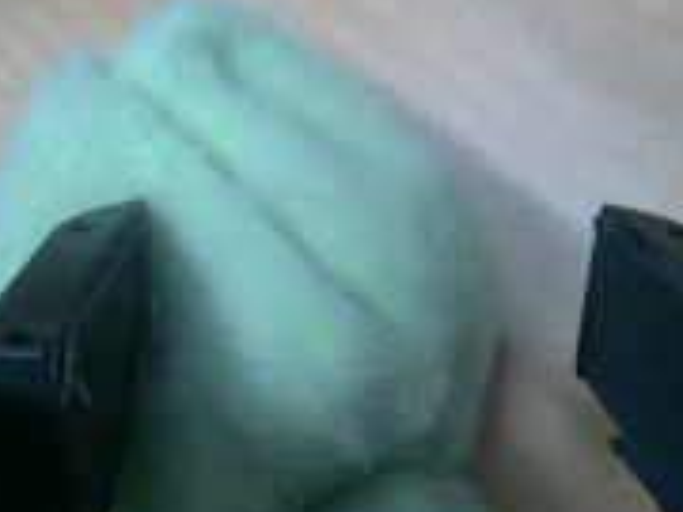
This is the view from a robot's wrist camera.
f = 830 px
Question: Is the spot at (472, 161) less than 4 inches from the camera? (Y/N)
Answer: N

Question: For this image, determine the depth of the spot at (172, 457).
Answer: I'd estimate 3.3 inches.

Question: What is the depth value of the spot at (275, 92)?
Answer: Close to 3.9 inches.

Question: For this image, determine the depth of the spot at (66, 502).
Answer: 2.7 inches or so.

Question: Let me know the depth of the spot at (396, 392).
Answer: 3.3 inches or so.

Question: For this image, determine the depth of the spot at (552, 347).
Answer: I'd estimate 4.8 inches.

